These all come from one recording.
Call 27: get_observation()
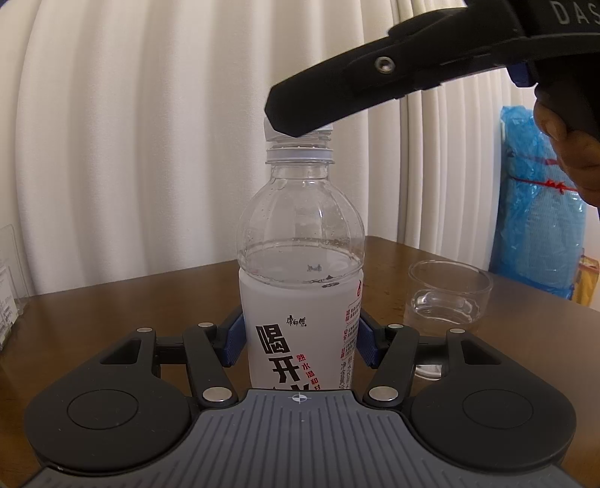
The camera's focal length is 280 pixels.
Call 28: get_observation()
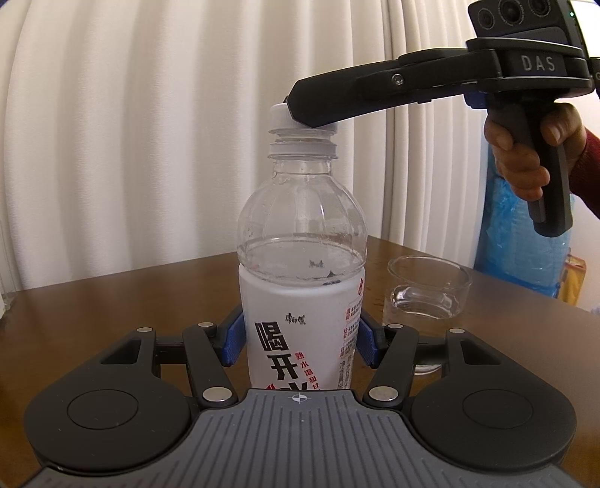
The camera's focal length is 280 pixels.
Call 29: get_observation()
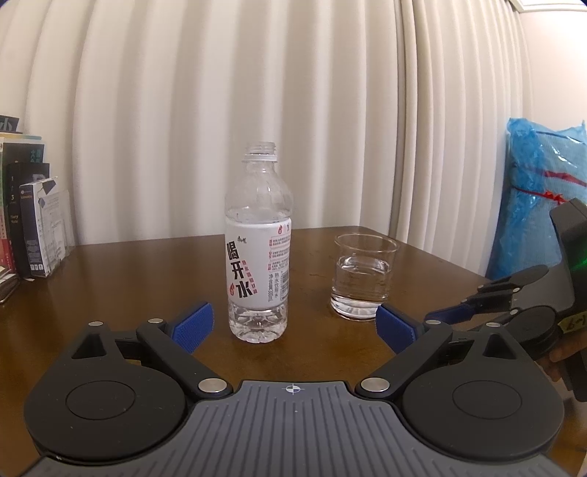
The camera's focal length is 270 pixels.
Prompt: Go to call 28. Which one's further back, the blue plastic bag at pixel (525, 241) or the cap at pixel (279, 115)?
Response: The farther one is the blue plastic bag.

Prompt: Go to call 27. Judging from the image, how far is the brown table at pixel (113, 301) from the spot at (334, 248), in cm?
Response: Roughly 37.5cm in a straight line.

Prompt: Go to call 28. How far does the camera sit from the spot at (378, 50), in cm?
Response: 59.2cm, roughly.

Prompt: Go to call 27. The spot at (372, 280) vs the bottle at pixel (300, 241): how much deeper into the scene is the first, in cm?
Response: The spot at (372, 280) sits 32.1cm further back.

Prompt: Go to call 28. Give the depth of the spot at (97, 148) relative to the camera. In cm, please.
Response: It's about 34.1cm away.

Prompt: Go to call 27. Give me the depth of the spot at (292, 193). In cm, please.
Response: Around 10.7cm.

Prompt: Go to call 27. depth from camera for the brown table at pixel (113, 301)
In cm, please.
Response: Somewhere near 34.1cm.

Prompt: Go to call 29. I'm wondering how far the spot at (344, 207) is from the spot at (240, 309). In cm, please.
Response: Approximately 56.4cm.

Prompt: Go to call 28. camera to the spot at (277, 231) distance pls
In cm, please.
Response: 10.3cm.

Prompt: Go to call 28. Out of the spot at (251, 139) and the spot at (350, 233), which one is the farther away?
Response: The spot at (251, 139).

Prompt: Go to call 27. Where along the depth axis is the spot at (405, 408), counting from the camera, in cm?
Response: About 5.7cm from the camera.

